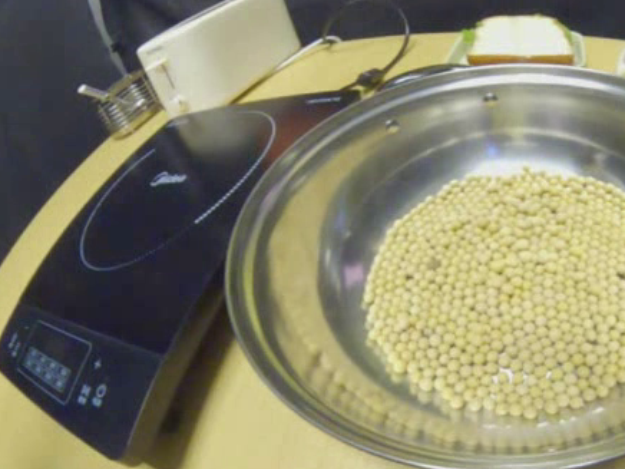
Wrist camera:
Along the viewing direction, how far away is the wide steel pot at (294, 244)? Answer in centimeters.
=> The wide steel pot at (294, 244) sits about 26.2 cm away.
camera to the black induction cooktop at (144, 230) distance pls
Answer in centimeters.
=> It's 34.9 cm away.
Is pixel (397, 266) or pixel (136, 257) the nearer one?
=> That would be pixel (397, 266).
